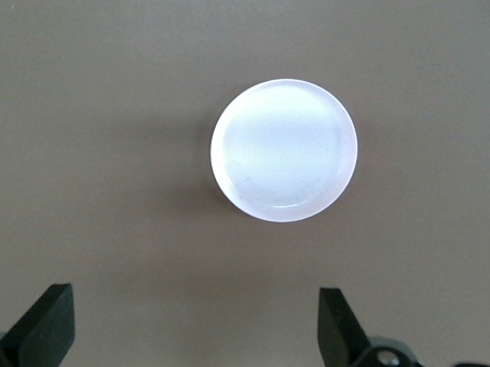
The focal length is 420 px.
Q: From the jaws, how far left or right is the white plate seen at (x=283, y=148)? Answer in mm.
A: 86 mm to the right
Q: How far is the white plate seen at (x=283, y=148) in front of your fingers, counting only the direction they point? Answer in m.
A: 0.377 m
